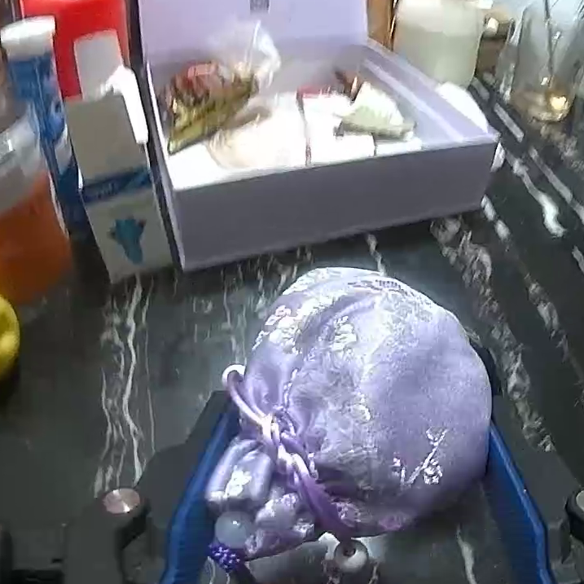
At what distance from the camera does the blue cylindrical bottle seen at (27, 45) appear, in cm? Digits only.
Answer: 21.0
